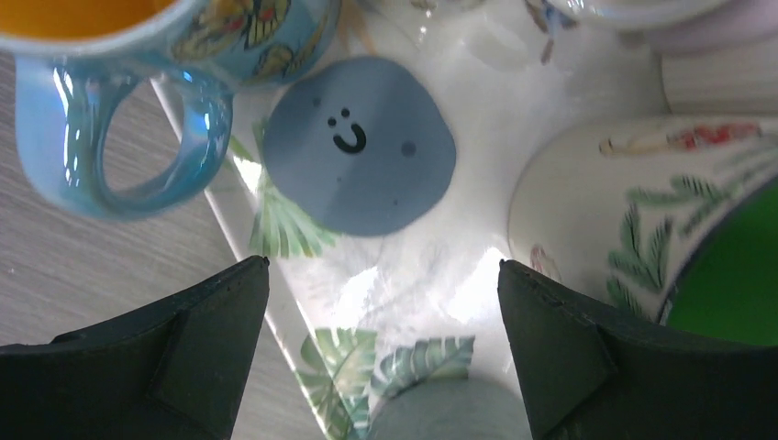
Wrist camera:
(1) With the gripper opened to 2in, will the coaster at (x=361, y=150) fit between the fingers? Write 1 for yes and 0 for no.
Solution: 0
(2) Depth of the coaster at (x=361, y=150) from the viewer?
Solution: approximately 19.0cm
